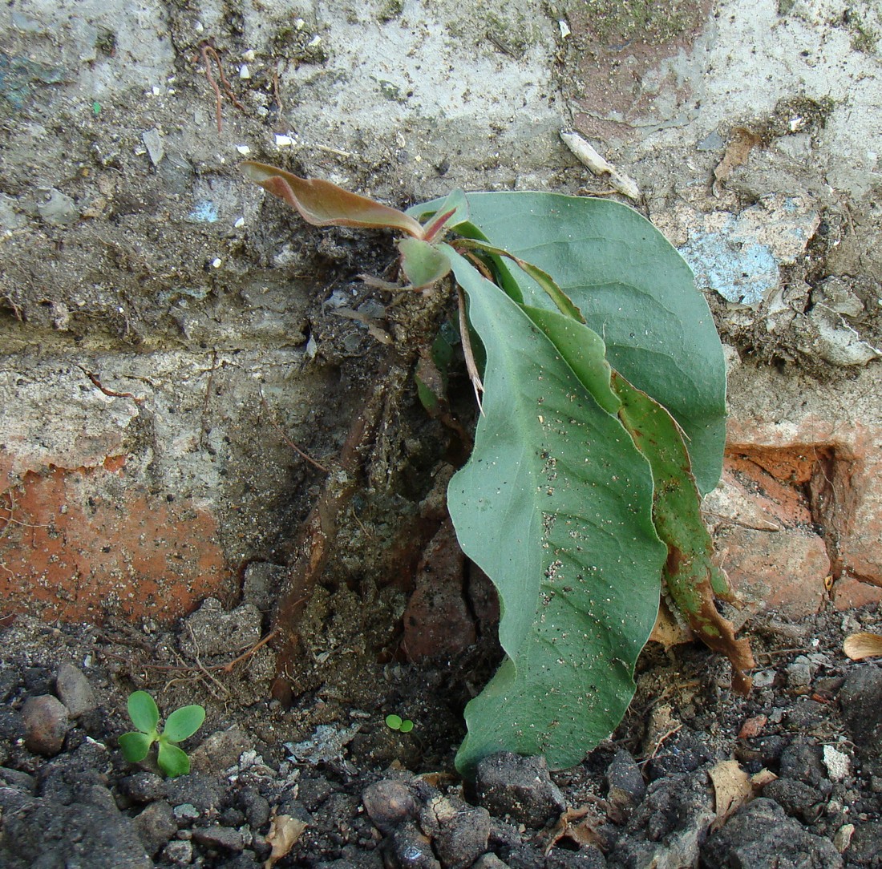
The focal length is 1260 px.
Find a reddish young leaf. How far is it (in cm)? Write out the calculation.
Pixel: (328, 202)
Edges: (241, 167), (422, 234)
Size in the image = √((422 − 241)² + (234 − 167)²) = 193 px
True size ≈ 5.4 cm
Distance from the camera = focal length × true size / size in the image = 1260 × 5.4 / 193 = 35.3 cm
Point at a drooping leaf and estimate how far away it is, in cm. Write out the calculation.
Pixel: (554, 541)
Edges: (462, 258), (572, 763)
Size in the image = √((572 − 462)² + (763 − 258)²) = 517 px
True size ≈ 15.4 cm
Distance from the camera = focal length × true size / size in the image = 1260 × 15.4 / 517 = 37.5 cm
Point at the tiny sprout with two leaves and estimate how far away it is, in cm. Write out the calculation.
Pixel: (164, 738)
Edges: (129, 716), (188, 757)
Size in the image = √((188 − 129)² + (757 − 716)²) = 72 px
True size ≈ 2.1 cm
Distance from the camera = focal length × true size / size in the image = 1260 × 2.1 / 72 = 36.8 cm
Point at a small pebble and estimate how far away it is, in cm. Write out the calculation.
Pixel: (519, 789)
Edges: (477, 767), (562, 810)
Size in the image = √((562 − 477)² + (810 − 767)²) = 95 px
True size ≈ 2.7 cm
Distance from the camera = focal length × true size / size in the image = 1260 × 2.7 / 95 = 35.8 cm
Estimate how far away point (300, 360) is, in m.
0.44
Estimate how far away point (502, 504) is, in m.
0.37
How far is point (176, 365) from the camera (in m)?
0.42
